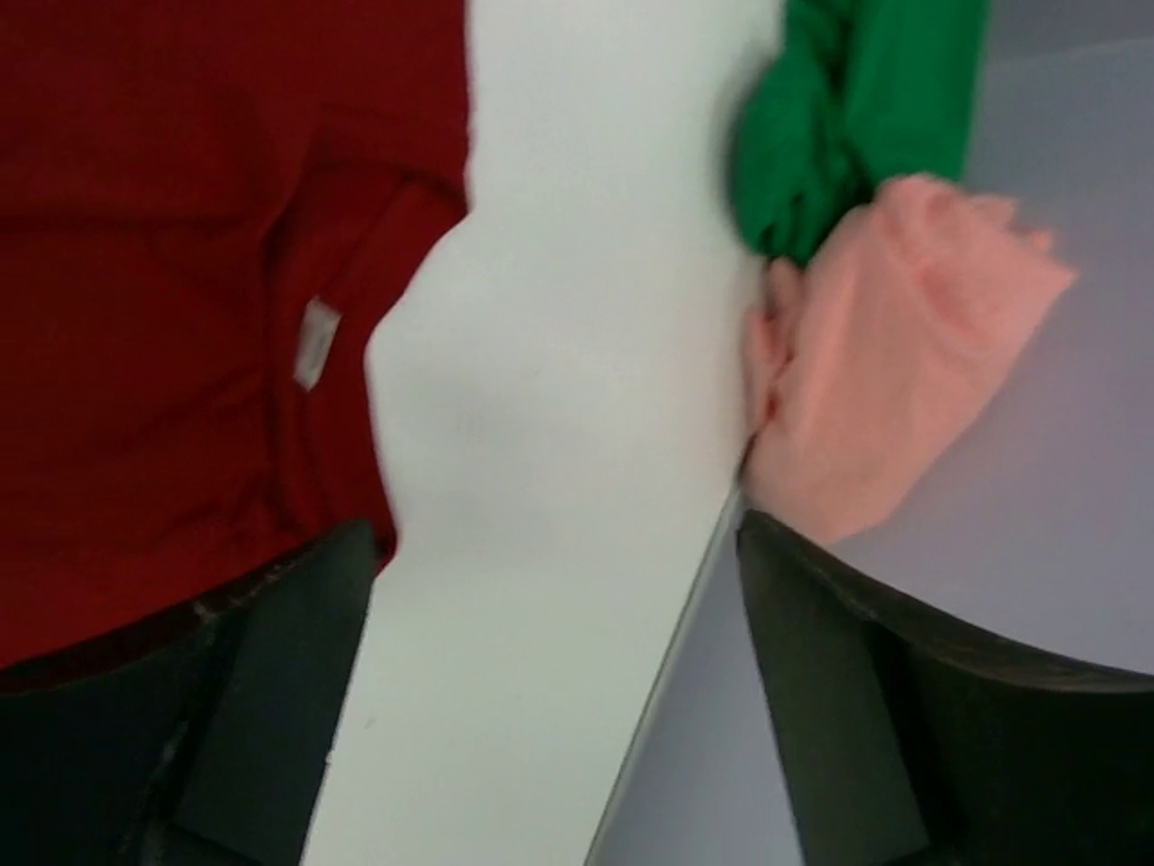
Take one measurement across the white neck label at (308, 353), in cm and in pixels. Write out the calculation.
True span ≈ 2.9 cm
Endpoints: (299, 384), (325, 305)
Apparent span = √((325 - 299)² + (384 - 305)²) = 83 px
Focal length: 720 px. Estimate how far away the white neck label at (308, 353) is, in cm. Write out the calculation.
Depth = focal length · true span / apparent span = 720 · 2.9 / 83 = 25.2 cm
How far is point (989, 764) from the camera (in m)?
0.060
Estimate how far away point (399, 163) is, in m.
0.255
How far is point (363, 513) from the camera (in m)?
0.282
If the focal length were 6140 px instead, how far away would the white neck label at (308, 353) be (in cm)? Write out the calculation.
Depth = focal length · true span / apparent span = 6140 · 2.9 / 83 = 214.5 cm
